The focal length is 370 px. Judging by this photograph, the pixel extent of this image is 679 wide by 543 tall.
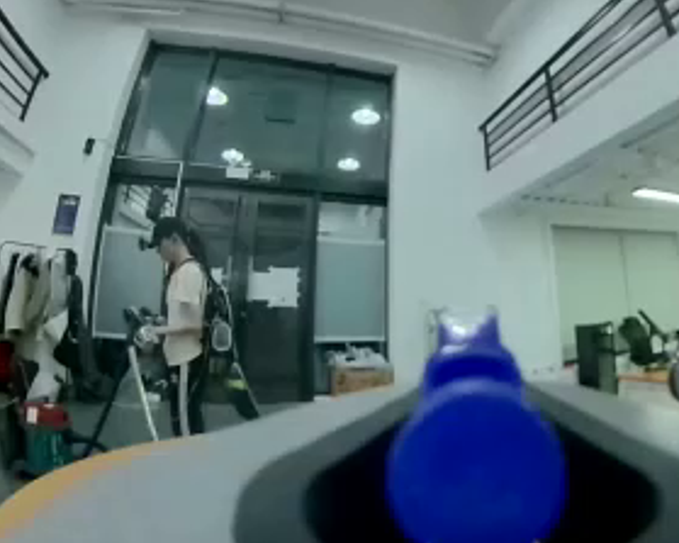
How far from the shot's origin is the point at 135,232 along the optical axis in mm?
3469

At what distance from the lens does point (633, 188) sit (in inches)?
111.80

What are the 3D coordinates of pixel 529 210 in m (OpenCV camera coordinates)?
(2.147, -0.662, 3.770)

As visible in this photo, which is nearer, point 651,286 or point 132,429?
point 132,429

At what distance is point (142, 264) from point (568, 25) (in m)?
4.475

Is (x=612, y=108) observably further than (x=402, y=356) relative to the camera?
No

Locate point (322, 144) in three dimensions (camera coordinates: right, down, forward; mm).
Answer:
(-216, -1316, 3786)

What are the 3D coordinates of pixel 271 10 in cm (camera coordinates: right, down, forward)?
(-84.0, -258.8, 328.2)

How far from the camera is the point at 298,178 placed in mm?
3699

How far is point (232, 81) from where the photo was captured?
3705 millimetres

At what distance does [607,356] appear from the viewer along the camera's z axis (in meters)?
3.416

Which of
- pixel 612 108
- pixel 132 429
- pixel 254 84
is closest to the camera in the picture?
pixel 612 108

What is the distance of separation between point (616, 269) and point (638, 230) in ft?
2.649

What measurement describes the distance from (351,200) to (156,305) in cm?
210.0

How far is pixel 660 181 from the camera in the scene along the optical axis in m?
2.589

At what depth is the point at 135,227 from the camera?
3.506 metres

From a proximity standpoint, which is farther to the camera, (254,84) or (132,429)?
(254,84)

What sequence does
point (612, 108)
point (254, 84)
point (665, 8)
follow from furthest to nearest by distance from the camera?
point (254, 84)
point (612, 108)
point (665, 8)

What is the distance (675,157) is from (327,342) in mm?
3593

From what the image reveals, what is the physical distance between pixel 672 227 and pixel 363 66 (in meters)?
5.135

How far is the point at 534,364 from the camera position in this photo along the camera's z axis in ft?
11.889

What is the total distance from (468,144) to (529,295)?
1.841 metres

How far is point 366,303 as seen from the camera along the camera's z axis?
3727 mm
